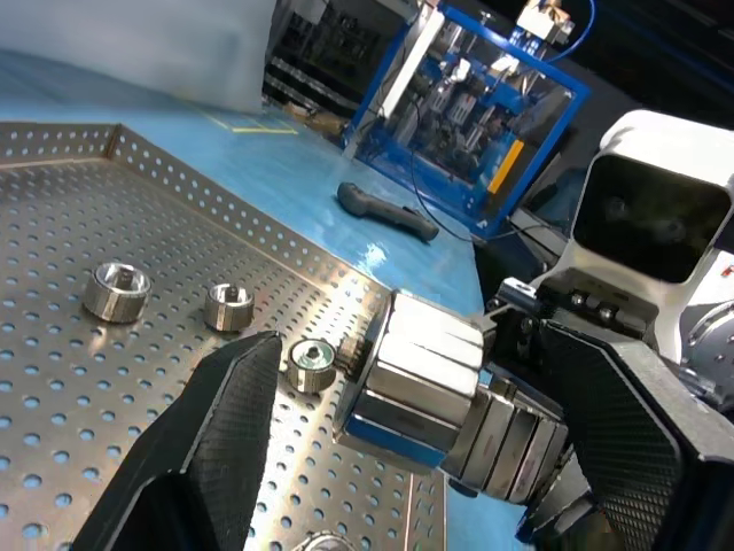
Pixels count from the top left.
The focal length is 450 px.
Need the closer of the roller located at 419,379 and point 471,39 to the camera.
The roller located at 419,379.

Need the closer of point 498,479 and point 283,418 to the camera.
Point 498,479.

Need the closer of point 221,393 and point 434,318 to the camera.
Point 221,393.

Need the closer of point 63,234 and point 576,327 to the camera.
Point 576,327.

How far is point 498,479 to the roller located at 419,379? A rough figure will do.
2 inches.

